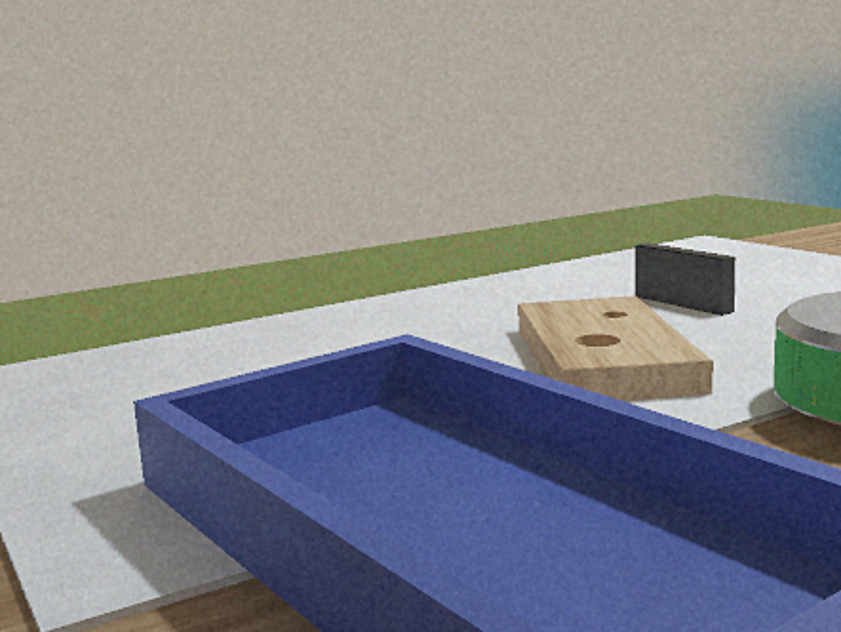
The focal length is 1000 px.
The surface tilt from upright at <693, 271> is 0°.
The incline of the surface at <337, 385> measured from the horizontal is 90°.
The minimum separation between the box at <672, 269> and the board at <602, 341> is 1.5 in.
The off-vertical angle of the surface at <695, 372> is 2°.
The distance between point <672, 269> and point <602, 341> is 4.5 in.
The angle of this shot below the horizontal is 14°.
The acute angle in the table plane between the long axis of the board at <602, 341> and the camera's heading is 3°.
